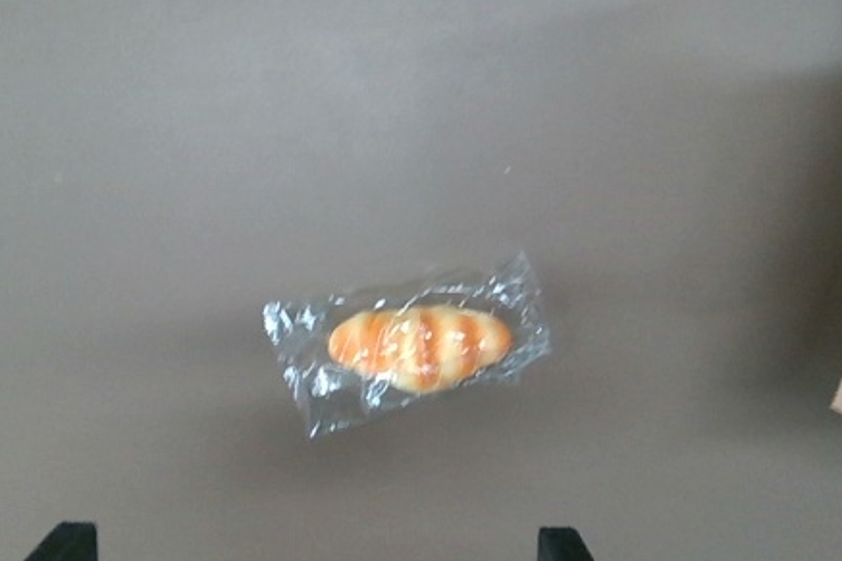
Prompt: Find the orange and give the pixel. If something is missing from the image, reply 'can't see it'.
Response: can't see it

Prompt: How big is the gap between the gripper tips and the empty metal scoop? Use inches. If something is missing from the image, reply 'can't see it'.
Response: can't see it

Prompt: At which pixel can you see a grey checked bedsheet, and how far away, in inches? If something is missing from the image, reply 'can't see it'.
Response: can't see it

